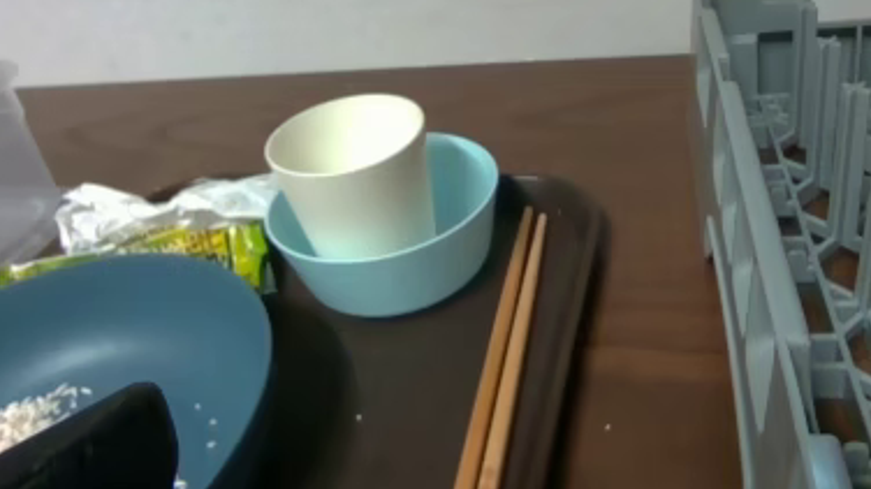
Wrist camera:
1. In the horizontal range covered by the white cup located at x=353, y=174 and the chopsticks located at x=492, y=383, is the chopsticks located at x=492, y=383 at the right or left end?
Right
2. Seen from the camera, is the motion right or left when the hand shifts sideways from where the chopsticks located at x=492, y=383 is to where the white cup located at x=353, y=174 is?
Left
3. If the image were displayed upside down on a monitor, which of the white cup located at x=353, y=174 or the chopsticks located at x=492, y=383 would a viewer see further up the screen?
The chopsticks
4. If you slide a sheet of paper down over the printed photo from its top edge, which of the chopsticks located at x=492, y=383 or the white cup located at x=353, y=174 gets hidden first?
The white cup
